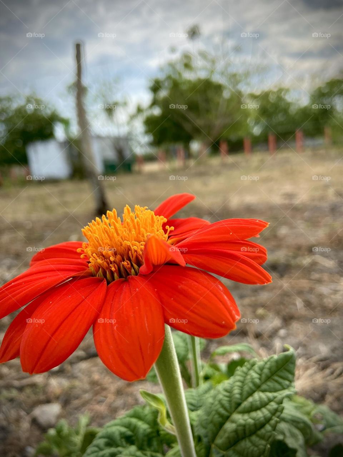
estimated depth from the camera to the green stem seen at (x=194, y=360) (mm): 155
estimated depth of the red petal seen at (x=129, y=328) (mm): 102
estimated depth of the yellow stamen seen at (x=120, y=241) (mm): 124
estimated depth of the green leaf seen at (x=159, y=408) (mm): 124
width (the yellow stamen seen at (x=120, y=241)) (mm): 25
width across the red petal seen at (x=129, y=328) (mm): 17
